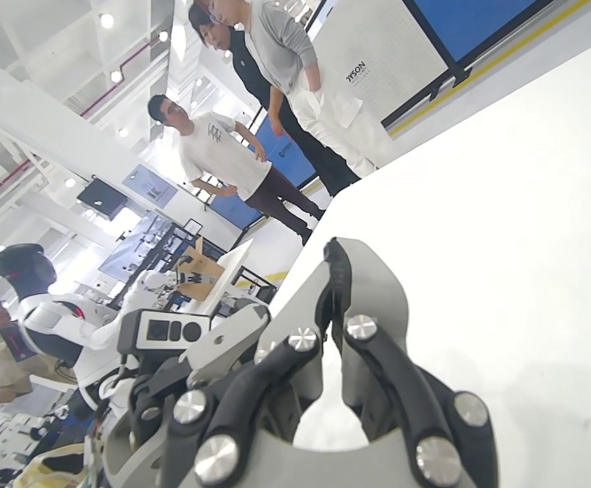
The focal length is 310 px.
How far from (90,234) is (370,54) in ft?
15.343

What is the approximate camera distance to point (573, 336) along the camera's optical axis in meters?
0.150

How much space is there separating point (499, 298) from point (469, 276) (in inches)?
1.57

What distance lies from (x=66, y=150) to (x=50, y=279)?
3.831 meters

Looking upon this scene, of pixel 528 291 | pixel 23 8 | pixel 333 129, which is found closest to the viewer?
pixel 528 291

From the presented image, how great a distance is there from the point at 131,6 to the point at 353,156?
4.580m

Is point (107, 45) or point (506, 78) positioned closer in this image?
point (506, 78)

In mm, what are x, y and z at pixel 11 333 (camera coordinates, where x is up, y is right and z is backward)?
(-368, -1126, -1314)

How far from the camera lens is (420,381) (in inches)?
2.66

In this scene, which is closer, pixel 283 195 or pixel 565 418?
pixel 565 418

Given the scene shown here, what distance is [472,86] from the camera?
1.831 metres

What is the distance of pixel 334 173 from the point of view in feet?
6.882

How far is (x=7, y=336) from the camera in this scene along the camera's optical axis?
131.2cm

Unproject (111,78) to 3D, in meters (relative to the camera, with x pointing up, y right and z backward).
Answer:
(2.455, -2.658, -4.920)

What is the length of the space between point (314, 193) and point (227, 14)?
2272 millimetres

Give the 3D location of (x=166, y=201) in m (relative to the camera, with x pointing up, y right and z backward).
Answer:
(0.629, -1.862, -4.770)

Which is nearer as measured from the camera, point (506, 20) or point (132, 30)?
point (506, 20)

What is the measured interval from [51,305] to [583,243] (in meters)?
1.618

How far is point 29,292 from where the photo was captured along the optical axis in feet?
4.471

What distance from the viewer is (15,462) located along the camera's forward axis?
332.9cm

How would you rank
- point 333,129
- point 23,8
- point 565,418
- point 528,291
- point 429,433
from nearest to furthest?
point 429,433 → point 565,418 → point 528,291 → point 333,129 → point 23,8

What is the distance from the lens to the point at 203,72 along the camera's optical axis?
5.188m

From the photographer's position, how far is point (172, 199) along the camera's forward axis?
15.752 feet
